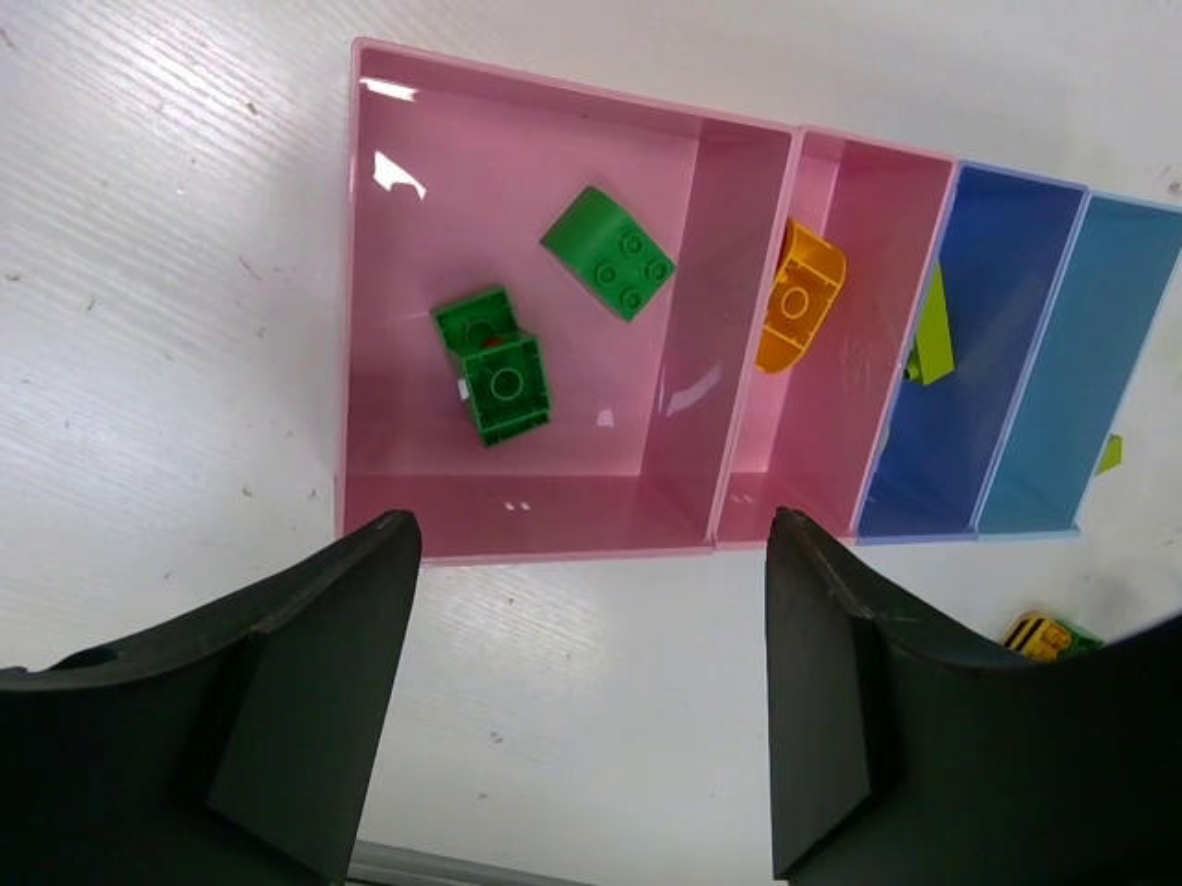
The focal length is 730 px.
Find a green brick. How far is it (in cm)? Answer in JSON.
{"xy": [601, 244], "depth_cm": 29.2}
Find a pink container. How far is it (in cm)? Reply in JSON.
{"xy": [473, 155], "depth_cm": 28.3}
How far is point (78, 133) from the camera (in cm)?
24.2
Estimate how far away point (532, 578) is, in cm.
36.5
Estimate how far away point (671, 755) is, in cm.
44.5
